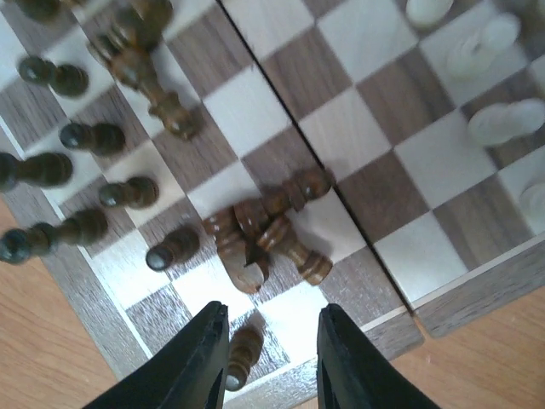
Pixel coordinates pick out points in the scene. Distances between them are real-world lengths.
> Kindly provide the distance between the spot at pixel (232, 156) and the spot at pixel (486, 194). No need to be exact.
Somewhere around 11 cm.
> Which of the spot at pixel (399, 360) or the spot at pixel (542, 190) is the shorter distance from the camera?
I'd say the spot at pixel (542, 190).
> Checking: how far is the spot at pixel (542, 190) from the spot at pixel (111, 41)? No need to be exact.
Around 18 cm.
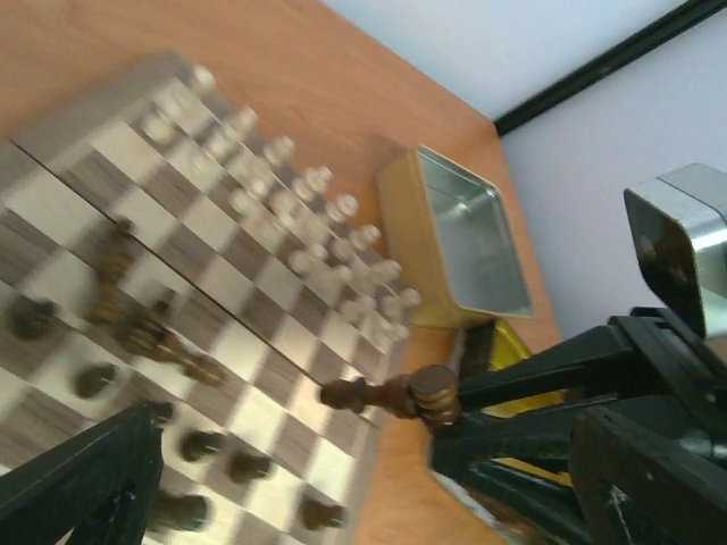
> Kindly provide the distance between the spot at pixel (169, 239) and the spot at pixel (514, 485). No need to be exact.
Somewhere around 22 cm.
> Which of the spot at pixel (193, 502) or the spot at pixel (638, 350) is the shorter distance from the camera?
I'd say the spot at pixel (638, 350).
> Checking: how far is the spot at pixel (498, 390) from the spot at pixel (638, 350)? No need to be exact.
Around 5 cm.
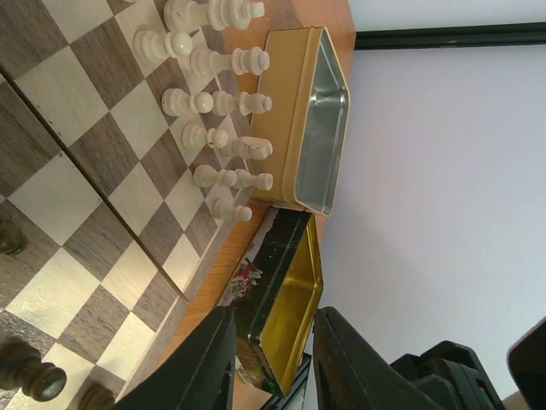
> Kindly provide the distance between the spot at pixel (212, 47) and the spot at pixel (66, 36). No need to be exact.
Somewhere around 11 cm.
> Which of the spot at pixel (112, 81) or the spot at pixel (448, 227) is the shorter distance from the camera?
I'd say the spot at pixel (112, 81).
> Checking: how far is the spot at pixel (390, 228) from the spot at pixel (178, 46)? No need to be exact.
Around 64 cm.
